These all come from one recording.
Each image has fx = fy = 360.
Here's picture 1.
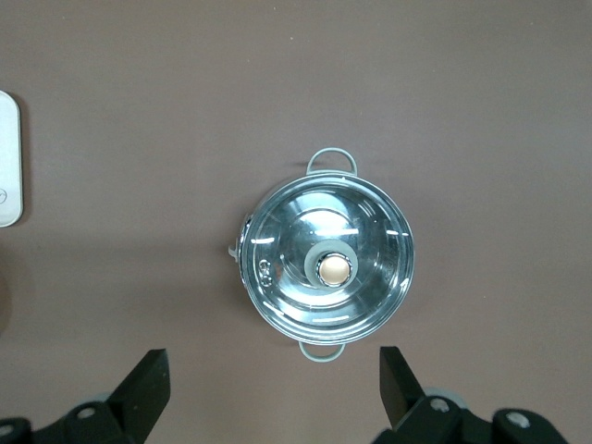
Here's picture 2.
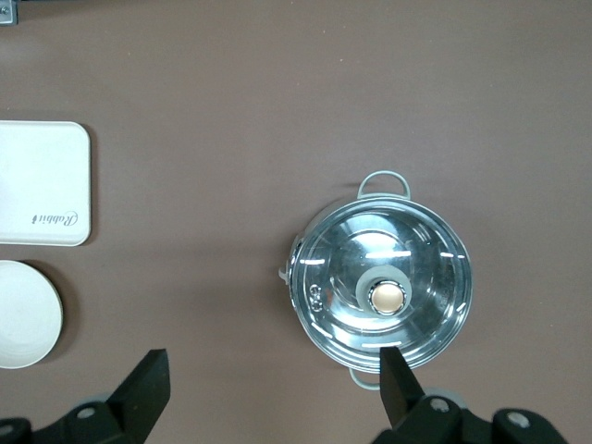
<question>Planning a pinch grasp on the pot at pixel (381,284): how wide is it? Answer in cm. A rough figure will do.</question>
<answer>roughly 24 cm</answer>
